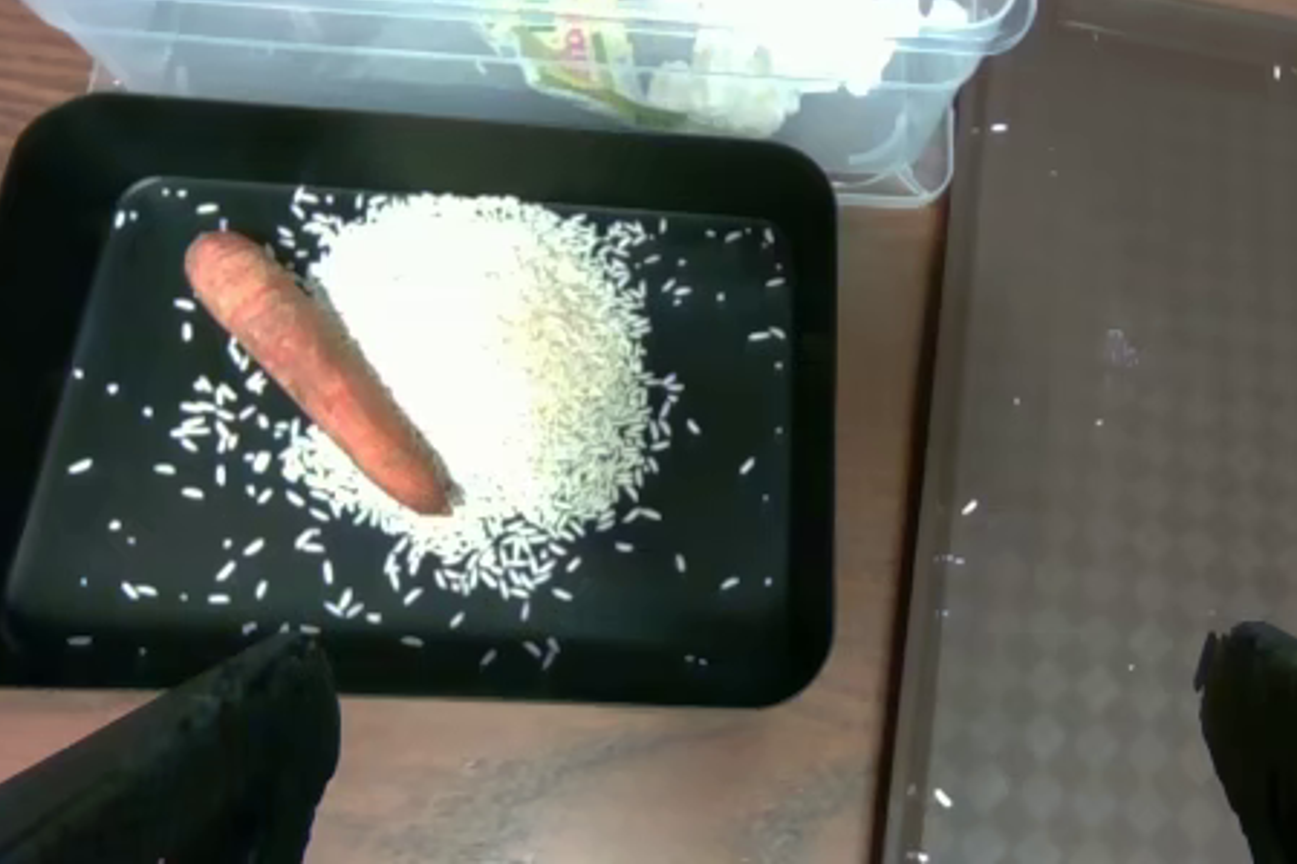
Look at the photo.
1. Would the gripper need to open wider for the orange carrot than for the black tray at x=67, y=327? Return JSON.
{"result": "no"}
2. If the orange carrot rested centered on top of the black tray at x=67, y=327, would it hide the black tray at x=67, y=327 from a camera looking straight down? Return JSON.
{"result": "no"}
